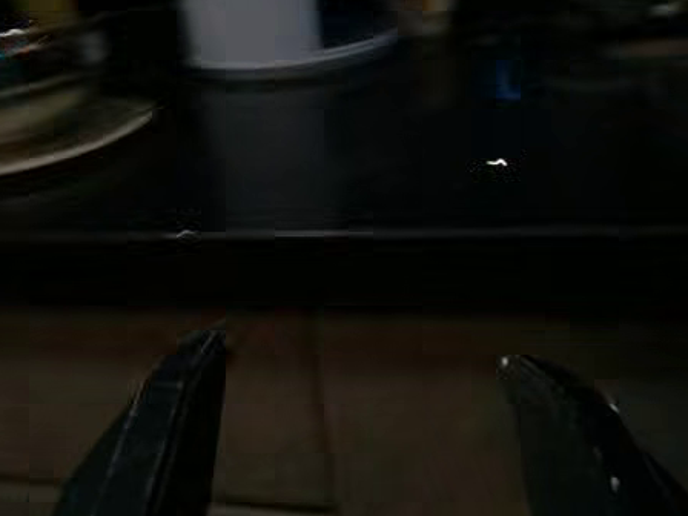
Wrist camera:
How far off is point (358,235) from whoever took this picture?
Approximately 28.2 centimetres

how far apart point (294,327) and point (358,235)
Approximately 7.1 centimetres

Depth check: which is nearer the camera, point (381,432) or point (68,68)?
Point (381,432)

